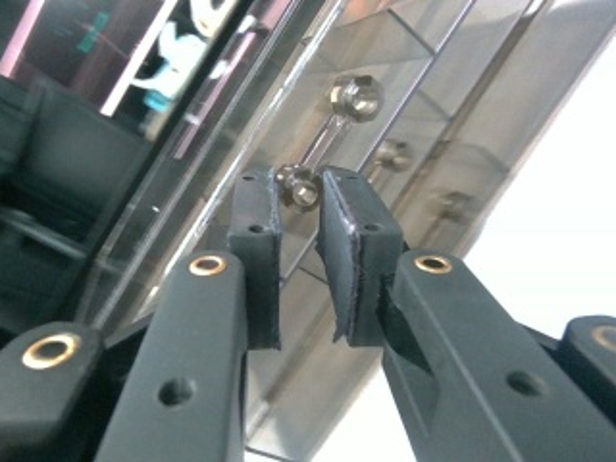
The z-distance from the camera to the metal drawer handle @ 330,135 is 134 mm.
The z-distance from the camera to point 374,49 is 132 mm.
The z-distance from the camera to point 613,97 is 151 mm.
The z-distance from the camera to point 539,203 is 152 mm.
